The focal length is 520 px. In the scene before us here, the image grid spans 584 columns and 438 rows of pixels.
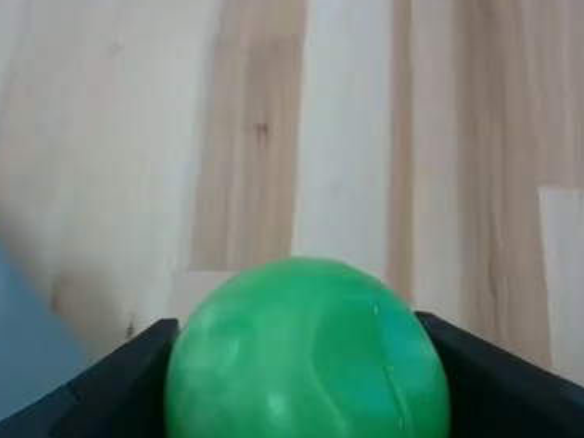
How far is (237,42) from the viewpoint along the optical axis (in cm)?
22.7

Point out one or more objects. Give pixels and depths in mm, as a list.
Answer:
- green ball (306, 376): 70 mm

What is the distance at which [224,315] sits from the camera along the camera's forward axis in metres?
0.078

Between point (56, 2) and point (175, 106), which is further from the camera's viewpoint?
point (56, 2)

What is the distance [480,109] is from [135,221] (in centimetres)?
14.0

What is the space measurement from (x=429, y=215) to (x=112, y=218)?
0.396 ft

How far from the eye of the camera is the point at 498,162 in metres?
0.200

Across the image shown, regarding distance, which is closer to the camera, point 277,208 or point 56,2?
point 277,208

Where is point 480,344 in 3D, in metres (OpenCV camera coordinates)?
(0.032, 0.022, 0.091)

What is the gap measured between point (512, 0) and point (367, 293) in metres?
0.193

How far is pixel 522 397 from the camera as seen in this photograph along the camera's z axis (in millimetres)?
71

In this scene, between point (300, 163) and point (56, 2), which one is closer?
point (300, 163)

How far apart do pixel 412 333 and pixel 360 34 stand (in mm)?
172

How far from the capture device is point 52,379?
0.147 metres

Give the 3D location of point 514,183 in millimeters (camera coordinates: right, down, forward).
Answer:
(80, -13, 197)

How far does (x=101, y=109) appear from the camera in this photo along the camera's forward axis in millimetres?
219

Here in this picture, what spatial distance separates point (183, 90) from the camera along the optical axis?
0.220 metres

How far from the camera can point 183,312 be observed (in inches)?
7.29
